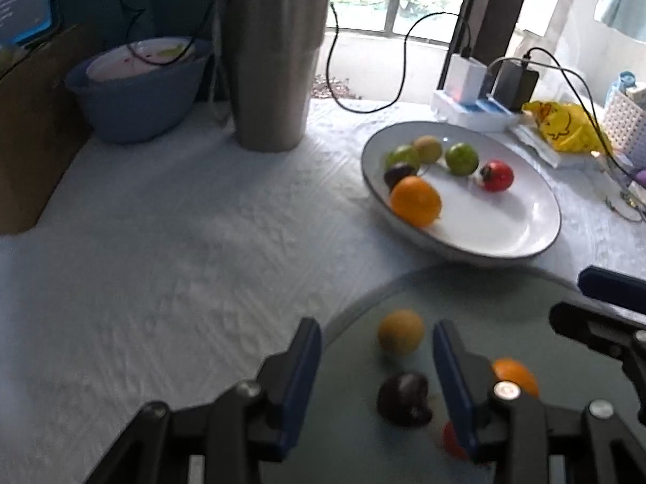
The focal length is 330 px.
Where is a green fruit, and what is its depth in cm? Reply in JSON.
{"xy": [460, 157], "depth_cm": 27.8}
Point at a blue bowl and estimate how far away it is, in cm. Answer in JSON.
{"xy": [131, 108], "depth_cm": 21.3}
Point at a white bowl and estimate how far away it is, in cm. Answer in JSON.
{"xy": [161, 49], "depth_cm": 26.2}
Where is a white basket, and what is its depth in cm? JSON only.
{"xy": [631, 128], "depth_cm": 35.8}
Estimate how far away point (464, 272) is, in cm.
22.5
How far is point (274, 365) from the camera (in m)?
0.091
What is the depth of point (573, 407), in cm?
16.2
